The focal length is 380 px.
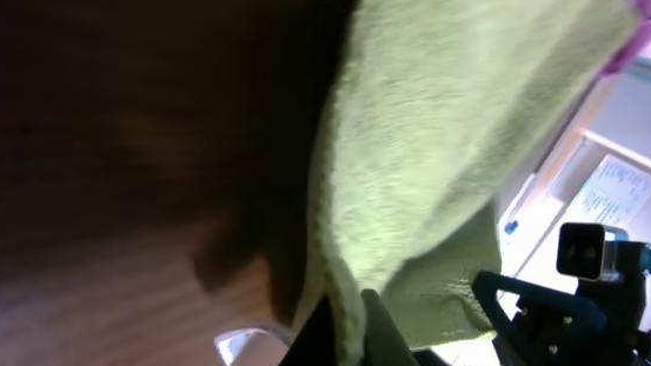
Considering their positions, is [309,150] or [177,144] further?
[309,150]

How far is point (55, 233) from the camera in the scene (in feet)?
0.21

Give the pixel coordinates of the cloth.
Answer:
[463,113]

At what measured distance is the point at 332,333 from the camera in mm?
70

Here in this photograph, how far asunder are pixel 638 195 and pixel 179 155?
357.6 centimetres

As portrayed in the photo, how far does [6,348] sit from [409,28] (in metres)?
0.11

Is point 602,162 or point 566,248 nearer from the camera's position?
point 566,248

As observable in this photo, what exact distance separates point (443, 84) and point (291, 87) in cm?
7.6

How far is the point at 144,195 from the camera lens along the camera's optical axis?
0.07 m

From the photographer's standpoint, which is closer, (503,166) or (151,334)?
(151,334)

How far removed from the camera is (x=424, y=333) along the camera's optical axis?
0.24 metres

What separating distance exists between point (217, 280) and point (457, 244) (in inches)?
6.95

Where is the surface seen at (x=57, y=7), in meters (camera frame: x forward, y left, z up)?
(0.046, 0.032, 0.021)

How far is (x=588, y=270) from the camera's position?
26.1cm

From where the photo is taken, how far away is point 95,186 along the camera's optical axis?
65 mm

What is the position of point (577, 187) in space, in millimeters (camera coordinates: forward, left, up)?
(2970, -2044, -39)

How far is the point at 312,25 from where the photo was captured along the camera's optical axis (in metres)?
0.08

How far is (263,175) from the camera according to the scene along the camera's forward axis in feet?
0.32
